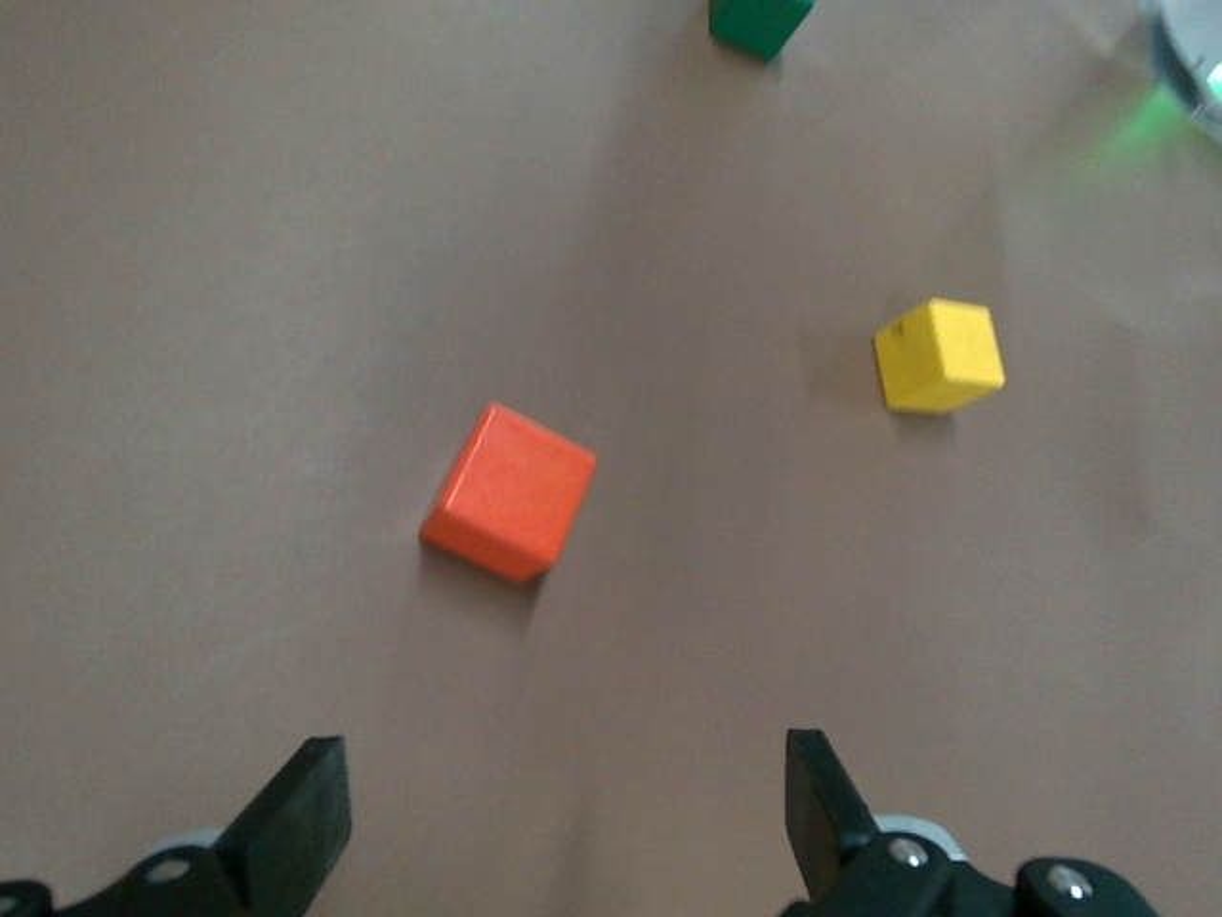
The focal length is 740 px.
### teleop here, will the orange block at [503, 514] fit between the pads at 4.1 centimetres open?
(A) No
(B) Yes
A

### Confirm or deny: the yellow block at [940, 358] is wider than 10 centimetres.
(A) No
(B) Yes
A

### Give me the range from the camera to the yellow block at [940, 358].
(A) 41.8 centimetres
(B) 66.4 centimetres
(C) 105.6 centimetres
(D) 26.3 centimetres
A

